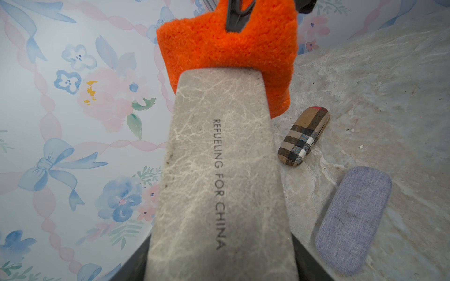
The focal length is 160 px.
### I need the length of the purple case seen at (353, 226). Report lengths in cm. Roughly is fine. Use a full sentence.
The true length of the purple case seen at (353, 226), not its pixel size, is 16 cm.

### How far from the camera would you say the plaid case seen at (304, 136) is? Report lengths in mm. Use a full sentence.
Seen from the camera, the plaid case seen at (304, 136) lies at a depth of 369 mm.

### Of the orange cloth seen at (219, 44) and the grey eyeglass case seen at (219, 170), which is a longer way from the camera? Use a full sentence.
In terms of distance to the camera, between the orange cloth seen at (219, 44) and the grey eyeglass case seen at (219, 170) the larger belongs to the orange cloth.

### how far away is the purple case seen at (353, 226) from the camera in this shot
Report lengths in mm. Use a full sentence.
The z-distance from the camera to the purple case seen at (353, 226) is 236 mm.

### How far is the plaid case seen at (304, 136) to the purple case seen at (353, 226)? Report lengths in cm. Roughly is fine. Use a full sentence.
The real-world distance between the plaid case seen at (304, 136) and the purple case seen at (353, 226) is approximately 19 cm.

